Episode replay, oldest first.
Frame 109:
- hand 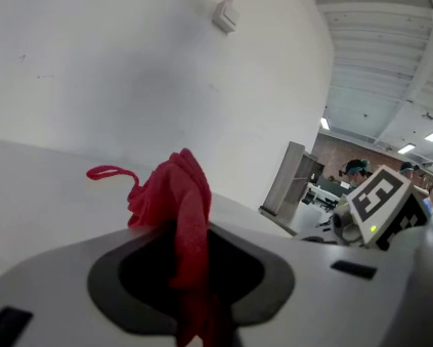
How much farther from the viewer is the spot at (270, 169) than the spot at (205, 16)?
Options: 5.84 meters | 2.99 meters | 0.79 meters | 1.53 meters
0.79 meters
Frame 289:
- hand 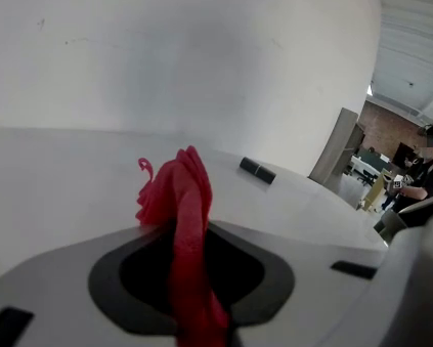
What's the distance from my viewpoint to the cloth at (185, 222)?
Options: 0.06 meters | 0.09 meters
0.09 meters
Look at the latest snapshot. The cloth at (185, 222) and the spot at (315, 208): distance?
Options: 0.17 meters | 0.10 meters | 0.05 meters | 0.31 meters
0.31 meters
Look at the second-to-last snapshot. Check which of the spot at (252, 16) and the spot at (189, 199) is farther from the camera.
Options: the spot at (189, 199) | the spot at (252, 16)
the spot at (252, 16)
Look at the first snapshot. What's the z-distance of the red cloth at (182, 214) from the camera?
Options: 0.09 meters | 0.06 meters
0.09 meters
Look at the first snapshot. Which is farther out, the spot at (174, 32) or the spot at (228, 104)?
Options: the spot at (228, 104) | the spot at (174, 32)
the spot at (228, 104)
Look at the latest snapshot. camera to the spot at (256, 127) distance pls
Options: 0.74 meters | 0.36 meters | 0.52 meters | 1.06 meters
0.52 meters
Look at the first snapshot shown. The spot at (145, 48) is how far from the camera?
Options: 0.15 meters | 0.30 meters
0.30 meters
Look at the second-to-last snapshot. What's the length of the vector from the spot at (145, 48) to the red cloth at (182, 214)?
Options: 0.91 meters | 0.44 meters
0.44 meters
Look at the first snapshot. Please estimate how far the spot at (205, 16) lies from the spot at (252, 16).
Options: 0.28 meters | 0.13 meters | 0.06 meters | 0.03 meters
0.28 meters
